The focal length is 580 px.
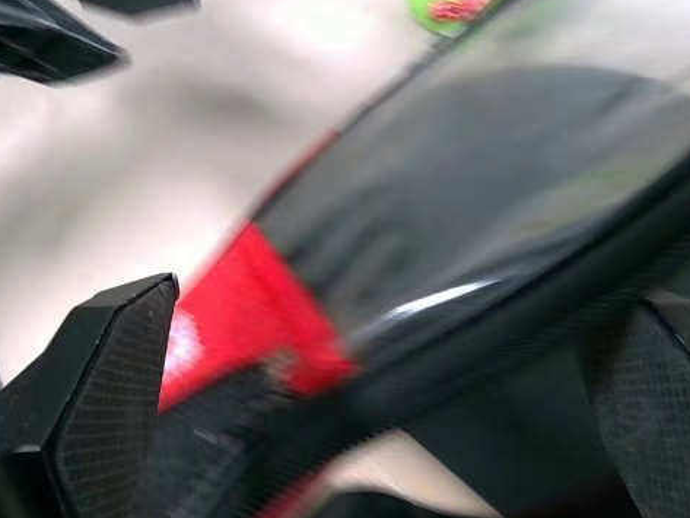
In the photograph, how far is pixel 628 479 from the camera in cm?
8.7

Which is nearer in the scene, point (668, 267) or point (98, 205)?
point (668, 267)

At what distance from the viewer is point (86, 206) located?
281mm

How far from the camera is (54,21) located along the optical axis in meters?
0.14

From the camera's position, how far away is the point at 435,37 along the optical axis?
0.29 meters

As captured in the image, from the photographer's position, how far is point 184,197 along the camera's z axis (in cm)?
26.8

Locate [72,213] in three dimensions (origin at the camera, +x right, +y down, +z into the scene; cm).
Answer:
(-13.8, -2.3, 28.1)

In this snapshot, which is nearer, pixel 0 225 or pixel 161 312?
pixel 161 312

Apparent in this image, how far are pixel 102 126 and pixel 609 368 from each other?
11.50 inches

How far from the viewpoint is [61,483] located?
59 mm

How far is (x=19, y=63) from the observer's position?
0.16m

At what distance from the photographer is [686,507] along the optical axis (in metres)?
0.07

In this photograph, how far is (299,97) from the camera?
28.6cm

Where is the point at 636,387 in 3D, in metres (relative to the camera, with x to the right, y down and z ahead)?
(0.041, 0.018, 0.085)

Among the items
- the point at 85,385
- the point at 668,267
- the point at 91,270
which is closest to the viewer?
the point at 85,385

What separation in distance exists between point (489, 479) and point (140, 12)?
0.19 meters

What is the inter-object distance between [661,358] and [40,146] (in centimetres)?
32.4

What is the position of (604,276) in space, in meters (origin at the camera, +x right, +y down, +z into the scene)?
(0.039, 0.003, 0.091)

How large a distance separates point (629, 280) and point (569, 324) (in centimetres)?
1.2

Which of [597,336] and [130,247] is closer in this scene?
[597,336]

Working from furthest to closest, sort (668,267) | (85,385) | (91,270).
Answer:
(91,270)
(668,267)
(85,385)

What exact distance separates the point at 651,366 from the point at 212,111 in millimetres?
257

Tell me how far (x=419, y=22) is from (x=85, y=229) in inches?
7.82
